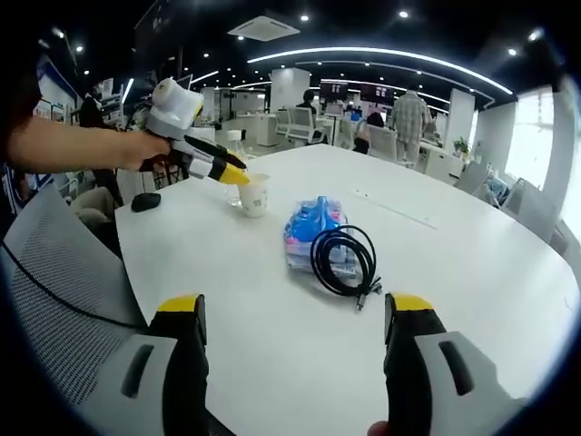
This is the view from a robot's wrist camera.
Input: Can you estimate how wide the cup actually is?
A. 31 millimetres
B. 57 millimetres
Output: B.
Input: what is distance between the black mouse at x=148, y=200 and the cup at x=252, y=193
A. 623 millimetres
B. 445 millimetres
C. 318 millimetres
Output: C.
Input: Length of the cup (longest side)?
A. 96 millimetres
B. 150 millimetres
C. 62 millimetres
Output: A.
